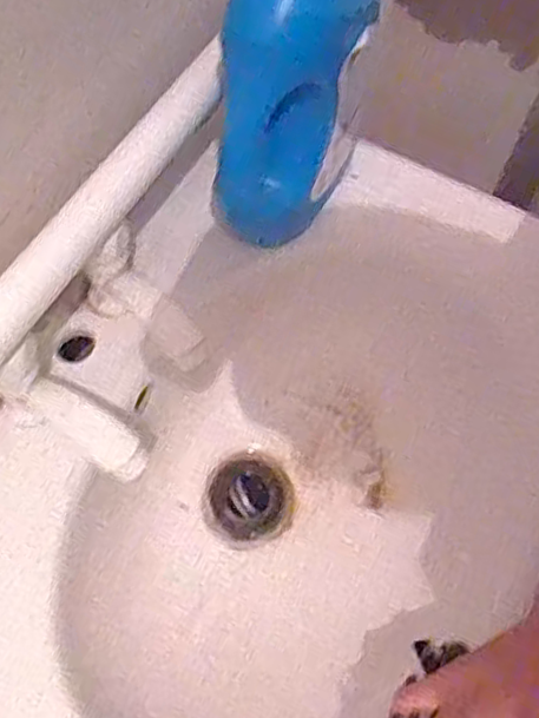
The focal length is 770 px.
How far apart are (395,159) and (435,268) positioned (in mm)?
101

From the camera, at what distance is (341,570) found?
594mm

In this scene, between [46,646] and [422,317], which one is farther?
[422,317]

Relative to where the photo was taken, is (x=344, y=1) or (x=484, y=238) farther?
(x=484, y=238)

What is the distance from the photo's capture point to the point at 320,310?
2.062 ft

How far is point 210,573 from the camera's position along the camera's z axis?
59.0 centimetres

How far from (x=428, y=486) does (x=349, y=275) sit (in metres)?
0.17

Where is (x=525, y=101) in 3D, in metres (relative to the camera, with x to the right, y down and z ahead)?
(0.287, -0.288, 0.845)

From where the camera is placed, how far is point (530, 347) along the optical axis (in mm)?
582

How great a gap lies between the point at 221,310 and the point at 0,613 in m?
0.28

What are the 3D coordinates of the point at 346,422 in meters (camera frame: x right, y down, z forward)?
(0.063, 0.051, 0.637)

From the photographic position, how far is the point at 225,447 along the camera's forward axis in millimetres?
637

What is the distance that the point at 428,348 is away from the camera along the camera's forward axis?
0.61 metres

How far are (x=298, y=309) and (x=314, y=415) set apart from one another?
0.09 metres

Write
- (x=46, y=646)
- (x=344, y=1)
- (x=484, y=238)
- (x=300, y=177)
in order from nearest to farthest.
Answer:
(x=344, y=1) → (x=46, y=646) → (x=300, y=177) → (x=484, y=238)

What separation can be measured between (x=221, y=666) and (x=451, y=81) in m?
0.66

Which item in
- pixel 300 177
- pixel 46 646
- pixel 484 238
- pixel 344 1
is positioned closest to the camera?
pixel 344 1

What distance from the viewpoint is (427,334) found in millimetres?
614

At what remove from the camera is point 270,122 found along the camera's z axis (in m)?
0.50

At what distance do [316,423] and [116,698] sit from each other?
0.25 metres

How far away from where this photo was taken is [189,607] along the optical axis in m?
0.56

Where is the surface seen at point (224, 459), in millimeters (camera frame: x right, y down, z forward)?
(-36, 80, 635)
